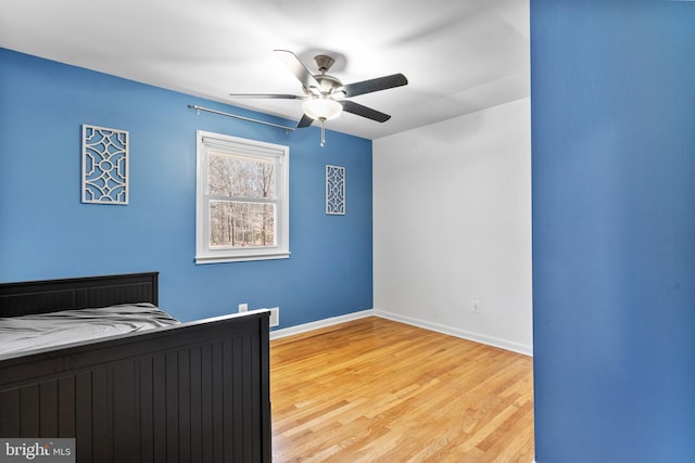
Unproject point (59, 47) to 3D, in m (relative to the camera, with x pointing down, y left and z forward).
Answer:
(-1.22, 1.91, 2.24)

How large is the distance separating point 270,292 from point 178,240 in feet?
3.49

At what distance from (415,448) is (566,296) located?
111cm

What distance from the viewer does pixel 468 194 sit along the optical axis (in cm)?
357

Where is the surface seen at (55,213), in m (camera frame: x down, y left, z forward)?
(-0.13, 2.09, 2.43)

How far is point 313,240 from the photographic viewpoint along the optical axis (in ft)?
13.0

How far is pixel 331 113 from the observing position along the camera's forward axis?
91.2 inches

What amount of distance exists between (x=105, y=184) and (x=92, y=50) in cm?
94

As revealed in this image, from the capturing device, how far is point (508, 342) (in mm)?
3254

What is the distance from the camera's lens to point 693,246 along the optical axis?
43.5 inches

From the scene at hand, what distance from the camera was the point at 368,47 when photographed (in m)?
2.23

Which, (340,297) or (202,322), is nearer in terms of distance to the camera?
(202,322)

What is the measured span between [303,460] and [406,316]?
2661 millimetres

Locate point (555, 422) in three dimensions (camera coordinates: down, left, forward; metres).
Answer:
(0.82, -0.89, 1.45)

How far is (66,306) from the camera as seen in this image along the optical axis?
7.30 ft

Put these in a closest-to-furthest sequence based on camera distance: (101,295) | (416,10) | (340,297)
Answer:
(416,10), (101,295), (340,297)

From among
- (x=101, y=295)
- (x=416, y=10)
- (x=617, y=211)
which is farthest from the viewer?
(x=101, y=295)

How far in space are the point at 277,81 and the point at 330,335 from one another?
2568 mm

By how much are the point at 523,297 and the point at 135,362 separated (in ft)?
10.2

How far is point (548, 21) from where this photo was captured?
145cm

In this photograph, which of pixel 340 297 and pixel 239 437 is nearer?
pixel 239 437

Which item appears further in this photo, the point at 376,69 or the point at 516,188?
the point at 516,188

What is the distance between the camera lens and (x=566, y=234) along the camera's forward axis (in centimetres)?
142
